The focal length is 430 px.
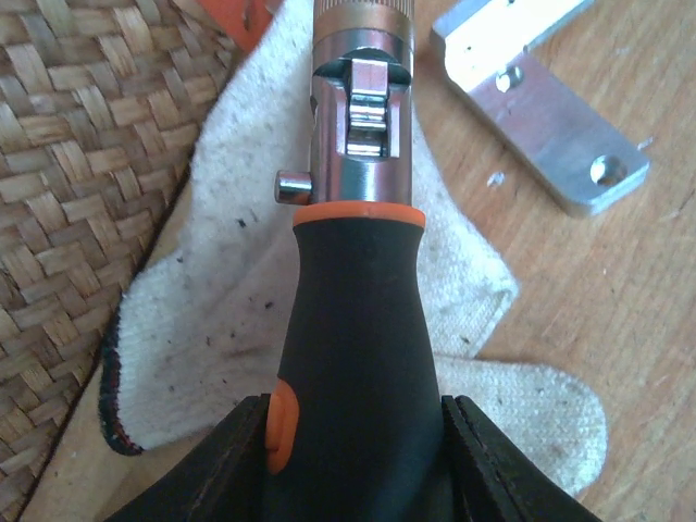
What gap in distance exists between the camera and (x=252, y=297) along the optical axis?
0.434 feet

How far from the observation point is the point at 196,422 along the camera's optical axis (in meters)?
0.14

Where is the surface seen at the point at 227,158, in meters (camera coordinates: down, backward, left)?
(-0.034, -0.134, 0.040)

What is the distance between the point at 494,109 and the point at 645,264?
0.190ft

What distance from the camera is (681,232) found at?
100mm

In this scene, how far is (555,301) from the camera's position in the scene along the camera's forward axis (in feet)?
0.35

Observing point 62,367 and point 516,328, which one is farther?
point 62,367

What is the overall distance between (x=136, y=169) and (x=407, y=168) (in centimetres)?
11.3

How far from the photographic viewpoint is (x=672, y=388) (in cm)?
9.3

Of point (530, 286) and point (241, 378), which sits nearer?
point (530, 286)

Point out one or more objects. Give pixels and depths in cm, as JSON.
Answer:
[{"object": "wicker basket", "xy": [65, 163], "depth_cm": 13.4}, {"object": "aluminium bracket", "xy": [544, 98], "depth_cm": 11.6}, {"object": "white glove", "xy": [218, 315], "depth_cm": 14.1}, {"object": "black driver handle", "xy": [353, 348], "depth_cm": 7.2}]

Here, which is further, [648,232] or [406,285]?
[648,232]

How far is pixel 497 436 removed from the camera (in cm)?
6.9

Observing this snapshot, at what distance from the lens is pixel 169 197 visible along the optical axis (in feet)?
0.55

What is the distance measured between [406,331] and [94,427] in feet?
0.51

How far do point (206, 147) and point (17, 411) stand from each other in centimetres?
11.6

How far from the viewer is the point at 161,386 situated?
148mm

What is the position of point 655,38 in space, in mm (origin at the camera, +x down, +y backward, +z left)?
(-62, -115, -82)
